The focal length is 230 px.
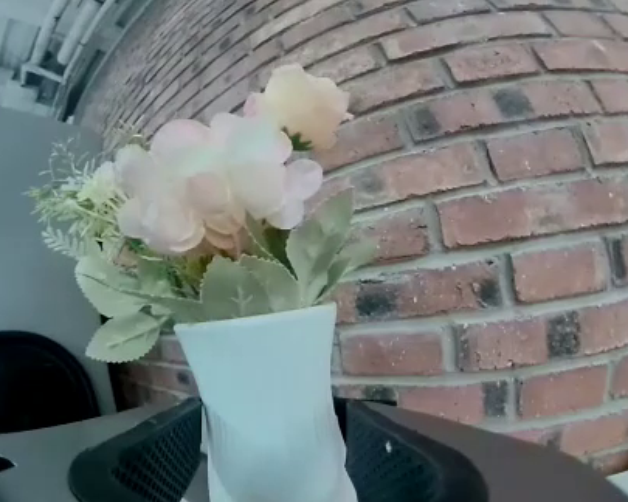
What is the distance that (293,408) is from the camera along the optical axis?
0.07m

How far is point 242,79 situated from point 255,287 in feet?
1.38

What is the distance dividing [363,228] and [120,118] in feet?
2.83

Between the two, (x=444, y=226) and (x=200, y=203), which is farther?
(x=444, y=226)

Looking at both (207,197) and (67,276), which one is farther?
(67,276)

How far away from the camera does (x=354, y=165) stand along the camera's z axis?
267 mm

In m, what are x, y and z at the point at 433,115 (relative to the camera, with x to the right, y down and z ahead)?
(0.131, -0.147, 0.237)

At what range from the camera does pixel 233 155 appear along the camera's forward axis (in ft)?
0.26

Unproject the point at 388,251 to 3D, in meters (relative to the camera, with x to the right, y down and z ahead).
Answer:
(0.076, 0.000, 0.243)

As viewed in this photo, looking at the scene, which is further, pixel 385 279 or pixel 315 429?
pixel 385 279

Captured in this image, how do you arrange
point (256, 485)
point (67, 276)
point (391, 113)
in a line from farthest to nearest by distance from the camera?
1. point (67, 276)
2. point (391, 113)
3. point (256, 485)

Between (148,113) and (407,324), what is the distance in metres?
0.72

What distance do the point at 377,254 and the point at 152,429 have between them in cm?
23.5

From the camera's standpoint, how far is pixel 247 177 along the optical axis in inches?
3.06

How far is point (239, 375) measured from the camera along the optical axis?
7.0 cm

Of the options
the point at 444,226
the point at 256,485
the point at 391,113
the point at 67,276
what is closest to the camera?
the point at 256,485

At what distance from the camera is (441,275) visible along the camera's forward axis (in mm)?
221

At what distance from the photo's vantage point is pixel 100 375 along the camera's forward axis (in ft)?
1.09

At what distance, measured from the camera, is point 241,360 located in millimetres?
70

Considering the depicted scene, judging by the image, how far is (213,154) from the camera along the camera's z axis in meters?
0.08

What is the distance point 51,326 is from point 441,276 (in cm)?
65.6

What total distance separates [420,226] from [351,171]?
0.316 ft

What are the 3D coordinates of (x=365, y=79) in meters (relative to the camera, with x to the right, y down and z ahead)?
(0.070, -0.212, 0.270)
